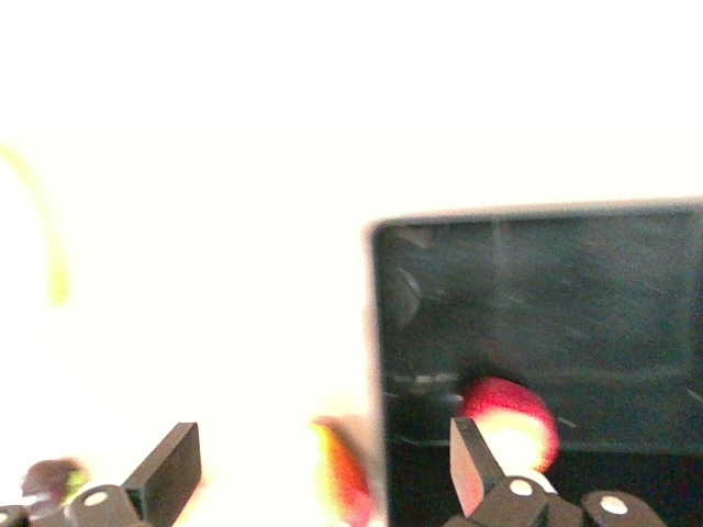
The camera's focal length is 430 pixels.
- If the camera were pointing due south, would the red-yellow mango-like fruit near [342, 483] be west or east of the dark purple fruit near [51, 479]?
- west
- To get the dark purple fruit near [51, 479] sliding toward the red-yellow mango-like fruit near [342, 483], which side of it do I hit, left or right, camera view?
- left
